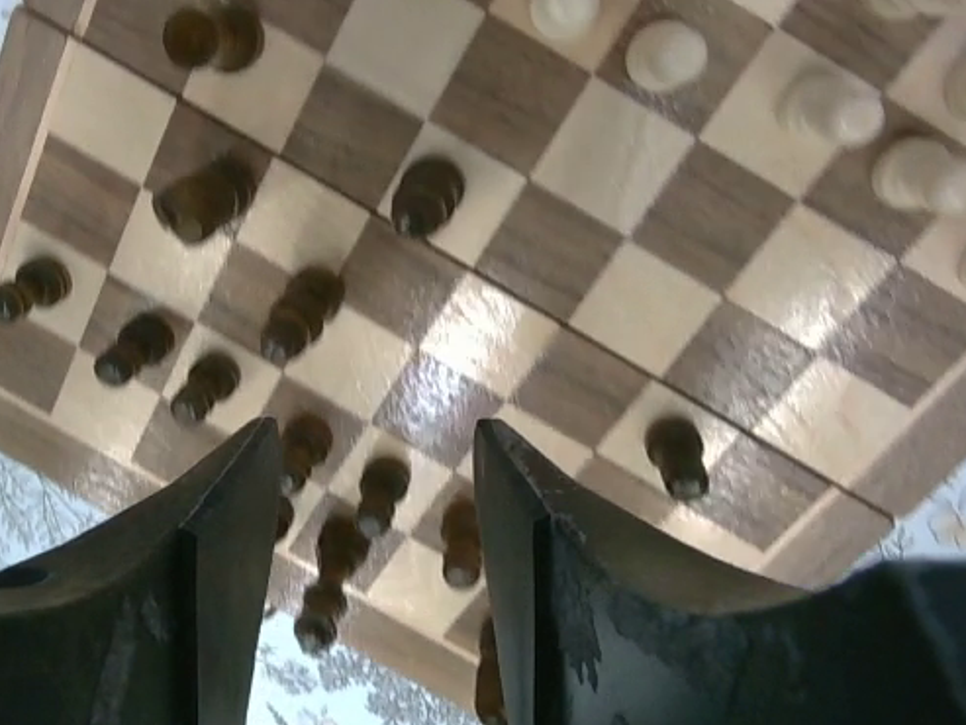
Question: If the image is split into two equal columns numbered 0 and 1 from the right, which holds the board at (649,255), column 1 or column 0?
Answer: column 0

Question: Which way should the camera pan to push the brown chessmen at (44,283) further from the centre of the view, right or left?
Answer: right

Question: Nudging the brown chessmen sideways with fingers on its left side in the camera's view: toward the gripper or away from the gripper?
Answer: toward the gripper

